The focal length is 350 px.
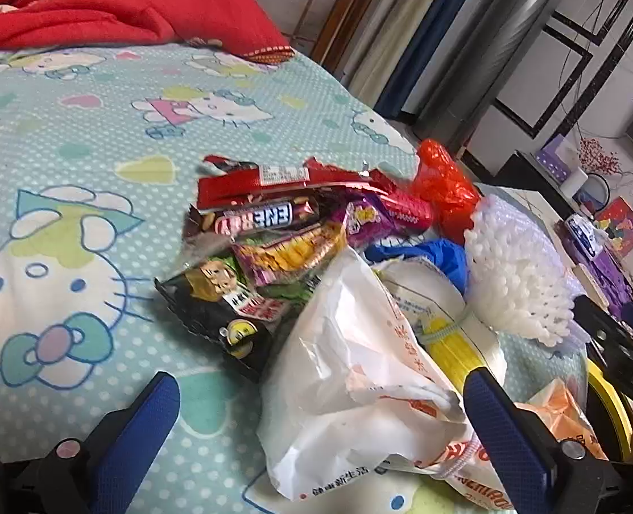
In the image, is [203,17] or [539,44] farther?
[539,44]

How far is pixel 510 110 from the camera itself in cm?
206.0

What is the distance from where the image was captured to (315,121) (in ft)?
1.117

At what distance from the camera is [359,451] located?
93mm

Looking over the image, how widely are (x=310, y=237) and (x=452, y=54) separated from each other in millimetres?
2530

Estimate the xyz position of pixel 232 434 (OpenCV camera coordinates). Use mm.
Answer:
(-30, 63, 112)

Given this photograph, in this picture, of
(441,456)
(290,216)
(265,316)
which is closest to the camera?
(441,456)

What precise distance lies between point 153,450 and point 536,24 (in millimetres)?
2621

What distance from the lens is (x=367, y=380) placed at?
94mm

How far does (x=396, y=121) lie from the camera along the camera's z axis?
7.726 ft

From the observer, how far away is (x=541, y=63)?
69.11 inches

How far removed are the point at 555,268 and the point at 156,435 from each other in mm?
163

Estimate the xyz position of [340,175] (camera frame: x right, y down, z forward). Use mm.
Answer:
(13, -45, 193)

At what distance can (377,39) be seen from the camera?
1.725 meters

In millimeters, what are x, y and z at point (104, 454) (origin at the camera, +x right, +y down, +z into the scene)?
(-47, 43, 58)

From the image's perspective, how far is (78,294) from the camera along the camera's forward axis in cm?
11.8

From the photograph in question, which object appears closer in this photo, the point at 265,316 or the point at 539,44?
the point at 265,316

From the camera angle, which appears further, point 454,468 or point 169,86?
point 169,86

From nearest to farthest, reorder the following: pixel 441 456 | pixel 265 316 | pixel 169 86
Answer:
1. pixel 441 456
2. pixel 265 316
3. pixel 169 86

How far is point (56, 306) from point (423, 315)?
157 mm

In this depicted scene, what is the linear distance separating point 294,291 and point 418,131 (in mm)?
2435

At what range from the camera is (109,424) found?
2.71 inches

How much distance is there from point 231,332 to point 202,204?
93 mm
